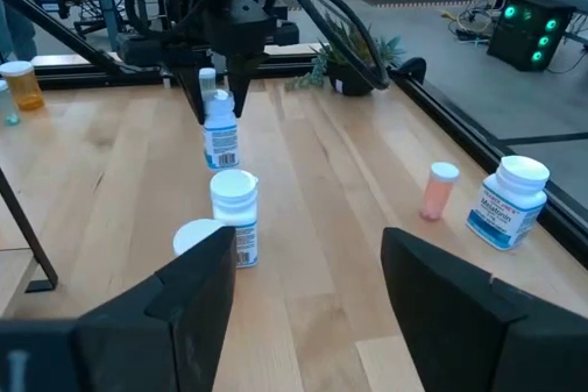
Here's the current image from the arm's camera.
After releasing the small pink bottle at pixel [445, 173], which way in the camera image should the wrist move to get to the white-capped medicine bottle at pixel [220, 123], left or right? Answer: left
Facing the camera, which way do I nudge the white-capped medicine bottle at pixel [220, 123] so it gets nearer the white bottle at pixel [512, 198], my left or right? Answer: left
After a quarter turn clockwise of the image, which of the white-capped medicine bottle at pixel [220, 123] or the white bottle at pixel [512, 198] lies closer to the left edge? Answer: the white bottle
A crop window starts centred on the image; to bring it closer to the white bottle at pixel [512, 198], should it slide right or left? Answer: right
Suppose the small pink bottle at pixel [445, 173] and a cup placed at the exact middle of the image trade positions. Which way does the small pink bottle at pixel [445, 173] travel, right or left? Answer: left
